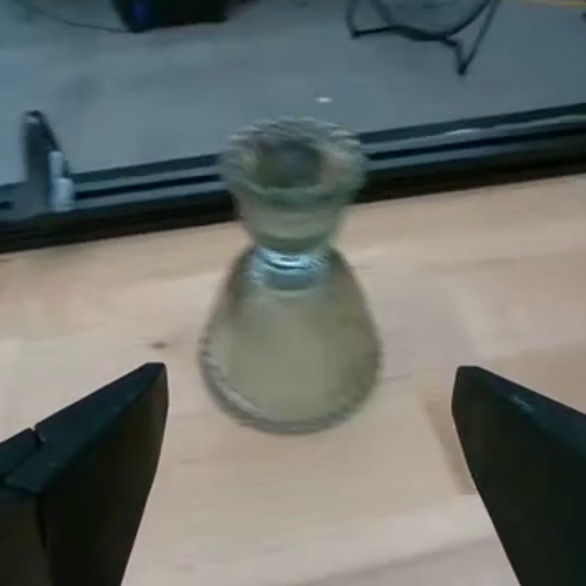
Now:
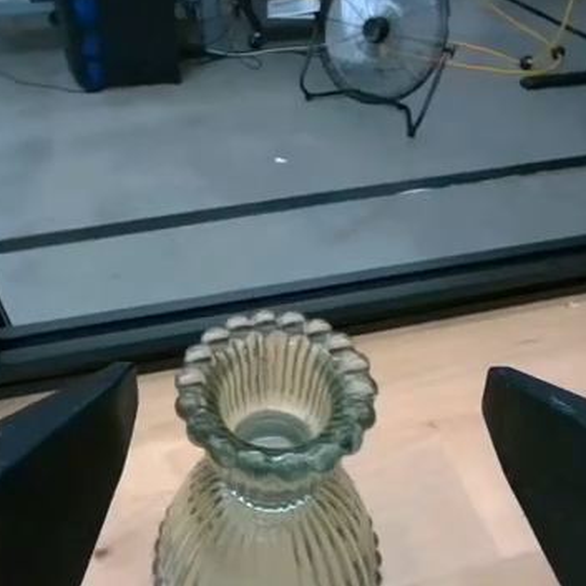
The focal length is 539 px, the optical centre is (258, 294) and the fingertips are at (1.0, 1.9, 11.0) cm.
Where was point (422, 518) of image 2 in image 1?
[421, 329]
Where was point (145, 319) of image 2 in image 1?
[196, 179]
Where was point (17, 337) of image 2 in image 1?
[91, 191]
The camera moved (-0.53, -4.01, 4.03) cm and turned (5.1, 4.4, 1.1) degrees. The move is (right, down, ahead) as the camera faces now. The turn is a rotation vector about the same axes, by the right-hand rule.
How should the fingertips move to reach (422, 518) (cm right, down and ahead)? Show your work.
Same point in image 1: (421, 329)
Lens distortion: small
Corrected for the turn = (421, 329) rotated by (-5.1, -4.4, -1.1) degrees = (379, 374)
Disparity in y = 374 − 518 = -144 px
Pixels from centre = 374 − 294 = 80 px
Depth = (focal length × move down − pixels from centre × move ahead) ÷ disparity = (539 × (-4.01) − 80 × 4.03) ÷ (-144) = (-2161.39 − 322.4) ÷ (-144) = -2483.79 ÷ (-144) = 17.2 cm
Right of the camera = (x − centre x) × depth ÷ focal length = (422 − 258) × 17.2 ÷ 539 = 5.2 cm
Down from the camera = (y − centre y) × depth ÷ focal length = (518 − 294) × 17.2 ÷ 539 = 7.1 cm
From the fingertips = (right, down, depth) − fingertips = (5.2, 7.1, 17.2) − (1.0, 1.9, 11.0) = (4.2, 5.2, 6.2) cm
Would the fingertips close on that exact spot? no
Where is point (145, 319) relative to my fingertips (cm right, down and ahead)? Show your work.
Same point in image 1: (196, 179)
Lens distortion: small
Corrected for the turn = (196, 179) rotated by (-5.1, -4.4, -1.1) degrees = (153, 229)
Disparity in y = 229 − 319 = -90 px
Pixels from centre = 229 − 294 = -65 px
Depth = (focal length × move down − pixels from centre × move ahead) ÷ disparity = (539 × (-4.01) − (-65) × 4.03) ÷ (-90) = (-2161.39 − (-261.95)) ÷ (-90) = -1899.44 ÷ (-90) = 21.1 cm
Right of the camera = (x − centre x) × depth ÷ focal length = (145 − 258) × 21.1 ÷ 539 = -4.4 cm
Down from the camera = (y − centre y) × depth ÷ focal length = (319 − 294) × 21.1 ÷ 539 = 1.0 cm
From the fingertips = (right, down, depth) − fingertips = (-4.4, 1.0, 21.1) − (1.0, 1.9, 11.0) = (-5.4, -0.9, 10.1) cm
Would the fingertips close on that exact spot? no
